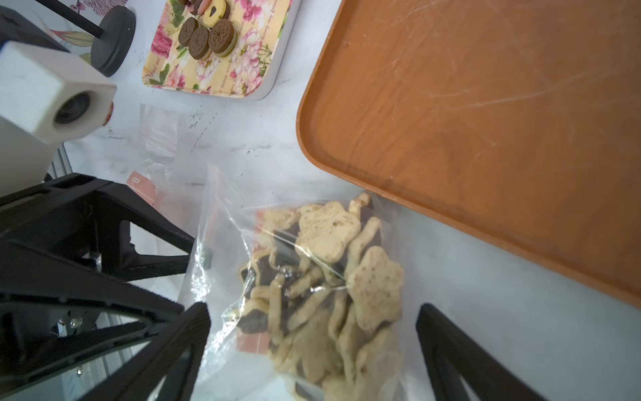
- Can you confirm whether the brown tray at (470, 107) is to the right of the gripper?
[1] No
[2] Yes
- 2
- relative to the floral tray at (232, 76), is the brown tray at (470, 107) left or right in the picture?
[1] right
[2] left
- 1
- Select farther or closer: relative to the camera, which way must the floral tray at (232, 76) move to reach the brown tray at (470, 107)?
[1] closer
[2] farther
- 1
